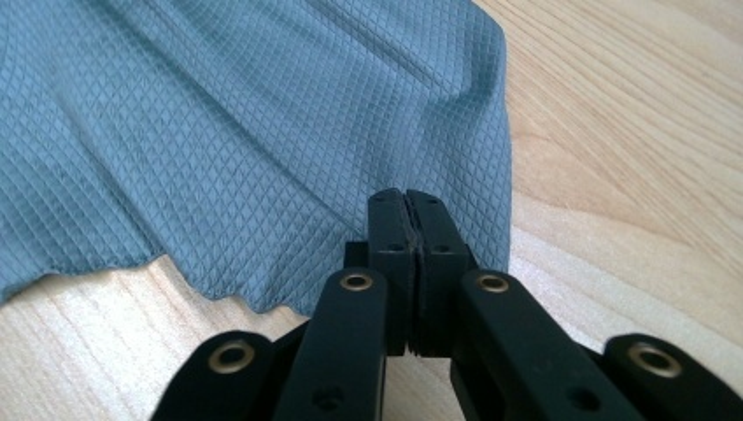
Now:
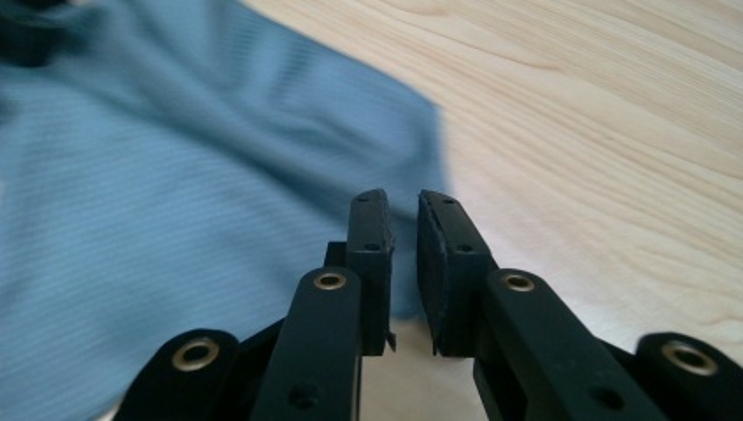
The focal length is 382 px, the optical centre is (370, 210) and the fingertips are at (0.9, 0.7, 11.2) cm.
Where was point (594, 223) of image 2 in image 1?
[687, 161]
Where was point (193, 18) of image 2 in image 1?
out of view
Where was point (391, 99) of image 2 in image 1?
[452, 14]
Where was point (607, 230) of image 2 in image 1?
[700, 170]
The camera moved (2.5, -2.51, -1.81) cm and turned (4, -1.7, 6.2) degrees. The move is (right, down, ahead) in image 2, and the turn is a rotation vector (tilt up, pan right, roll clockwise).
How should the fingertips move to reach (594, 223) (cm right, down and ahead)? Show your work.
In image 1: (687, 161)
Lens distortion: small
Corrected for the turn = (687, 161) rotated by (-4, 1.7, -6.2) degrees = (697, 152)
Shift in x = 697 − 594 = 103 px
Pixels from centre = 697 − 370 = 327 px
Depth = (focal length × move right − pixels from centre × move ahead) ÷ shift = (382 × 2.5 − 327 × (-1.81)) ÷ 103 = (955 − (-591.87)) ÷ 103 = 1546.87 ÷ 103 = 15.0 cm
Right of the camera = (x − centre x) × depth ÷ focal length = (594 − 370) × 15.0 ÷ 382 = 8.8 cm
Down from the camera = (y − centre y) × depth ÷ focal length = (223 − 210) × 15.0 ÷ 382 = 0.5 cm
Offset = (right, down, depth) − fingertips = (8.8, 0.5, 15.0) − (0.9, 0.7, 11.2) = (7.9, -0.2, 3.8) cm
If I closed now, would that point be between the fingertips? no
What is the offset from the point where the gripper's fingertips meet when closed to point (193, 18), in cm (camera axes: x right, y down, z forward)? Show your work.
In image 1: out of view, so can't triangulate
Depth by eye ≈ 17.6 cm
Right of the camera = (x − centre x) × depth ÷ focal length = (193 − 370) × 17.6 ÷ 382 = -8.2 cm
Down from the camera = (y − centre y) × depth ÷ focal length = (18 − 210) × 17.6 ÷ 382 = -8.8 cm
Offset = (right, down, depth) − fingertips = (-8.2, -8.8, 17.6) − (0.9, 0.7, 11.2) = (-9.1, -9.5, 6.4) cm
If I closed now, would that point be between the fingertips? no
